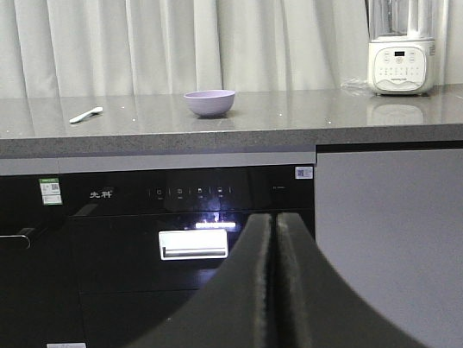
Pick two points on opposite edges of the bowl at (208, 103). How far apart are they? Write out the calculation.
True span ≈ 11.1 cm
Edges: (187, 103), (232, 103)
Span in the image = 232 − 187 = 45 px
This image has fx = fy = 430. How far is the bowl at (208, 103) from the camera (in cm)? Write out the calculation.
Distance from the camera = focal length × true span / span in the image = 430 × 11.1 / 45 = 106.1 cm
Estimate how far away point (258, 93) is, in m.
1.509
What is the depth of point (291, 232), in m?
0.104
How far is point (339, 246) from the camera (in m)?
1.040
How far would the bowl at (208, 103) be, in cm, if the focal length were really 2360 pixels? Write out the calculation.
Distance from the camera = focal length × true span / span in the image = 2360 × 11.1 / 45 = 582.1 cm
